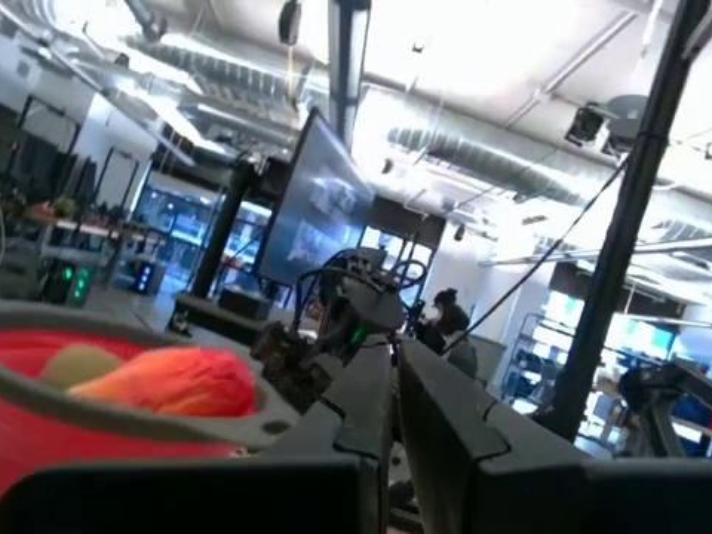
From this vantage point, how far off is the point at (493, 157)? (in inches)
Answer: 175.6 in.
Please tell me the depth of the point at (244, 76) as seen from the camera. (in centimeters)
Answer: 436.9 cm.
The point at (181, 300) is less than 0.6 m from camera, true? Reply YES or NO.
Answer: NO.
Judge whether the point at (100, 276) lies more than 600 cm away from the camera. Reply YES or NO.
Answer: NO.
